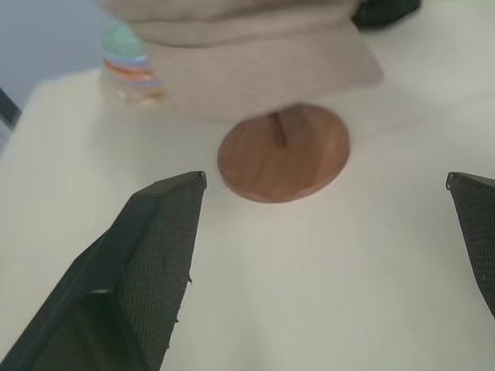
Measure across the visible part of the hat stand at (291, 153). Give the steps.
Actual size: about 13.8 cm
Edge pixels: (222, 174), (348, 137)
Size in the image = sqrt((348 - 222)^2 + (174 - 137)^2) = 131 px
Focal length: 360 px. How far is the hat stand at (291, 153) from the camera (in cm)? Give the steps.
Distance = focal length * actual size / size in the image = 360 * 13.8 / 131 = 37.9 cm
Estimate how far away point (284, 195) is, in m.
0.345
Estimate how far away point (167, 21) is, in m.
0.231
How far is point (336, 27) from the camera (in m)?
0.268
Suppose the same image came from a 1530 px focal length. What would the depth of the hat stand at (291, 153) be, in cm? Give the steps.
Distance = focal length * actual size / size in the image = 1530 * 13.8 / 131 = 161.2 cm
